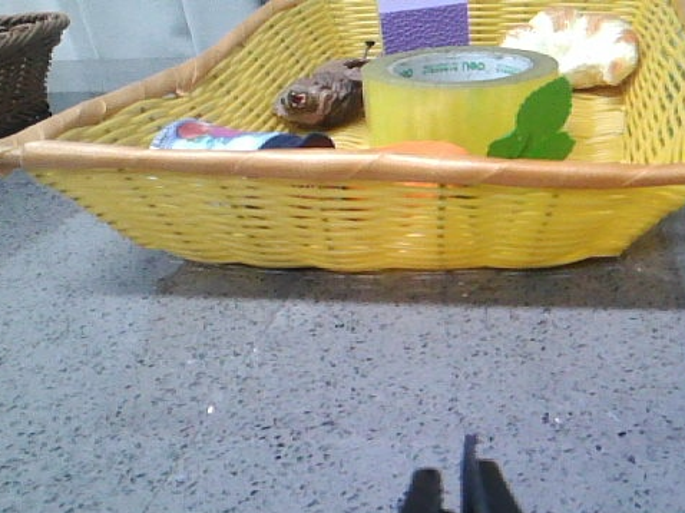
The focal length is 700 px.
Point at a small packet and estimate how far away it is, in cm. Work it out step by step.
Location: (227, 138)
Endpoints: (160, 132), (329, 138)
Apparent size = sqrt((329 - 160)**2 + (138 - 132)**2) = 169 px
Physical size ~ 8.0 cm
Distance from the camera = focal length * physical size / apparent size = 700 * 8.0 / 169 = 33.1 cm
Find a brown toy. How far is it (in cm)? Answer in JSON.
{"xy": [321, 96], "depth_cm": 45.1}
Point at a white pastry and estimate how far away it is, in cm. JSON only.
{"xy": [578, 45], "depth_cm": 47.2}
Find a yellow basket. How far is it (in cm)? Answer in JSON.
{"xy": [420, 215], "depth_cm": 26.9}
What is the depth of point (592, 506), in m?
0.194
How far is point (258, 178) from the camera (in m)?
0.260
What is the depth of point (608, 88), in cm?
48.7
